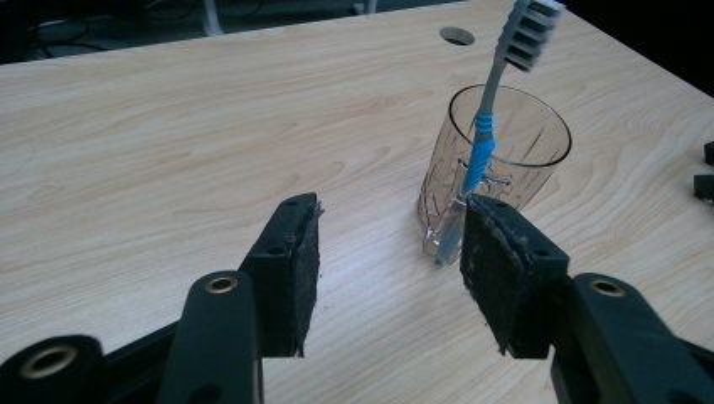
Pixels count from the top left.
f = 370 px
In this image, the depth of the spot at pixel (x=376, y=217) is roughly 29.3 cm.
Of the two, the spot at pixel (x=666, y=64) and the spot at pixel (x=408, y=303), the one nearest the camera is the spot at pixel (x=408, y=303).
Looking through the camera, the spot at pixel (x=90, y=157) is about 29.5 cm away.
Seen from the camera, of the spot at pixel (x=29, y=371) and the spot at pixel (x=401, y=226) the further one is the spot at pixel (x=401, y=226).
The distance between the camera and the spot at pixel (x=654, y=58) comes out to 58.5 cm.
